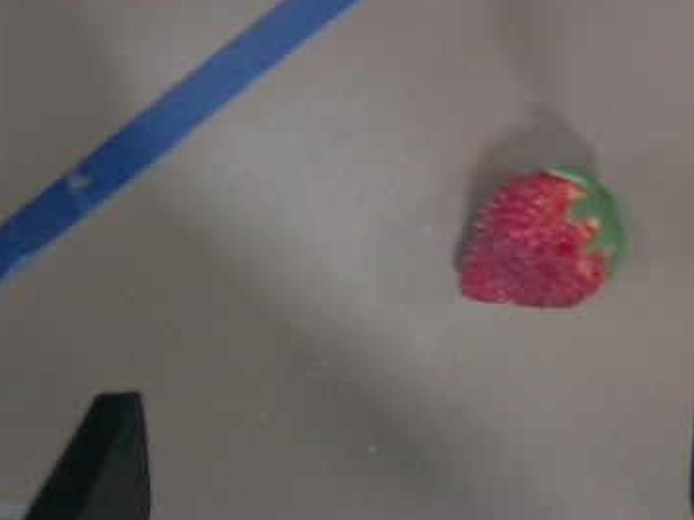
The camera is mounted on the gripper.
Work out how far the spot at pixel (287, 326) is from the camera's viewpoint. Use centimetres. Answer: 21.4 cm.
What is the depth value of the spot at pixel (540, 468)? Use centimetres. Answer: 25.3 cm.
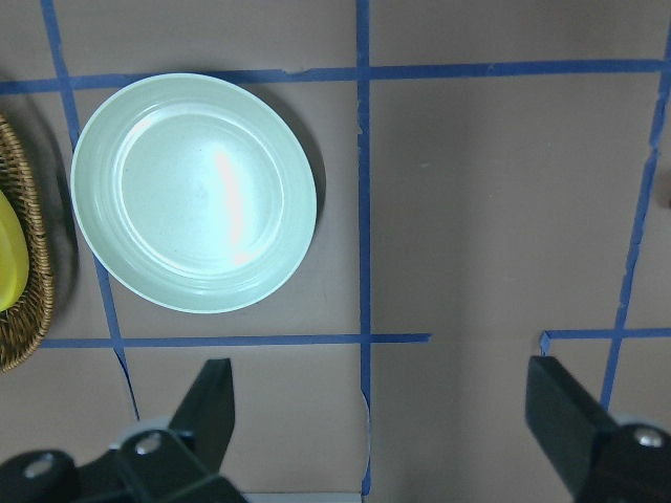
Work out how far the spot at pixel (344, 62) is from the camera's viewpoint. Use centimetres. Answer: 38.1 cm.
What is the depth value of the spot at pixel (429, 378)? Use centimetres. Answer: 47.9 cm.
